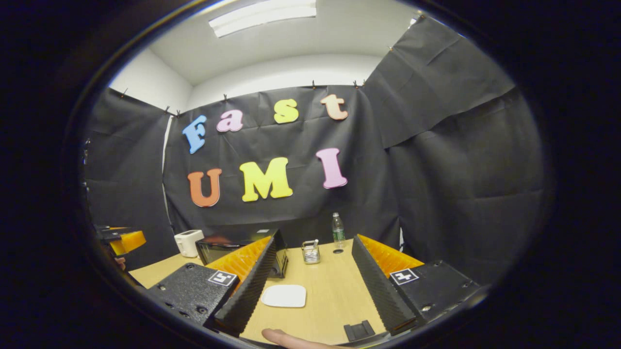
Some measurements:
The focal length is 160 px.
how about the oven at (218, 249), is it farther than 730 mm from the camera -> no
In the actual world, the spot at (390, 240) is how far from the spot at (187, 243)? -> I'd say 1277 mm.
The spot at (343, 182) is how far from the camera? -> 994 mm.
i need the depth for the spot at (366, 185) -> Close to 997 mm.
